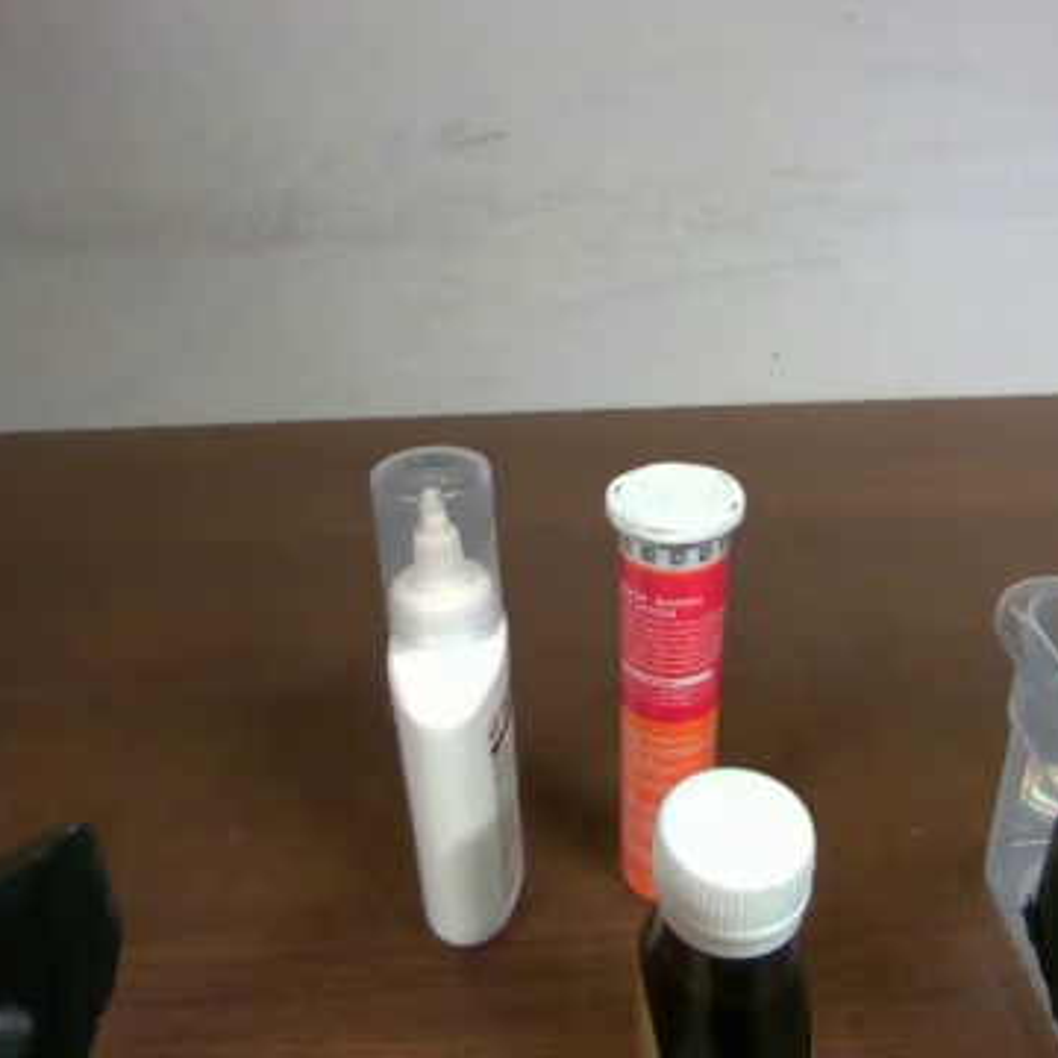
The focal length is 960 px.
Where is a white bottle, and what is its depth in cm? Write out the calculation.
Position in the image: (448, 650)
Edge pixels: (397, 719), (509, 711)
Size in pixels = √((509 - 397)² + (719 - 711)²) = 112 px
Actual size ≈ 2.9 cm
Distance from the camera = focal length × actual size / size in pixels = 960 × 2.9 / 112 = 24.9 cm
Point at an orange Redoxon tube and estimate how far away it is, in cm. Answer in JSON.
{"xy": [677, 501], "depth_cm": 23.6}
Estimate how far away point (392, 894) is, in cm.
30.3
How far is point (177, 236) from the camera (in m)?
0.57
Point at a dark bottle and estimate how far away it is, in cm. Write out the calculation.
Position in the image: (736, 839)
Edge pixels: (654, 913), (801, 915)
Size in pixels = √((801 - 654)² + (915 - 913)²) = 147 px
Actual size ≈ 2.7 cm
Distance from the camera = focal length × actual size / size in pixels = 960 × 2.7 / 147 = 17.6 cm
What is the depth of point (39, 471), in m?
0.57
